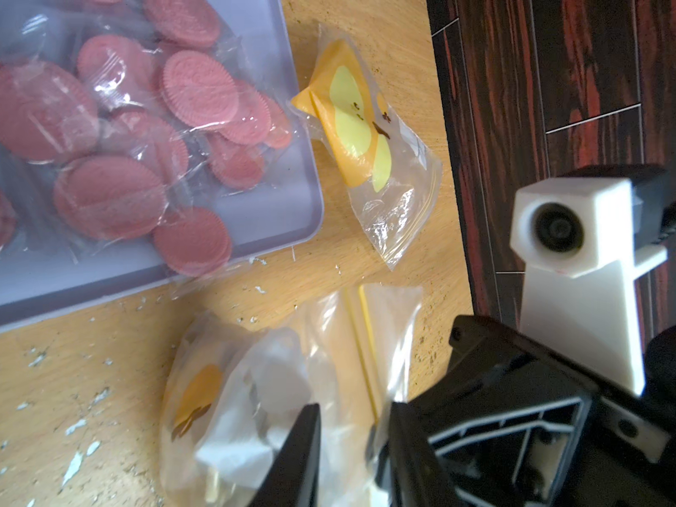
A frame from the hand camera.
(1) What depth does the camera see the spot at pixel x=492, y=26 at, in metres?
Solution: 0.47 metres, roughly.
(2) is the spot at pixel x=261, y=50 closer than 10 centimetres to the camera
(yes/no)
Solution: no
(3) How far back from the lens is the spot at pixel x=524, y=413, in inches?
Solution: 4 inches.
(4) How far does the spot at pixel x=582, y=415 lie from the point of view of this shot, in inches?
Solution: Its depth is about 4 inches.
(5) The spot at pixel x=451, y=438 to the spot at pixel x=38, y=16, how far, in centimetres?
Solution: Around 27 centimetres, point to point.
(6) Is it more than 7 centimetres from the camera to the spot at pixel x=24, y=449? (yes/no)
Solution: yes
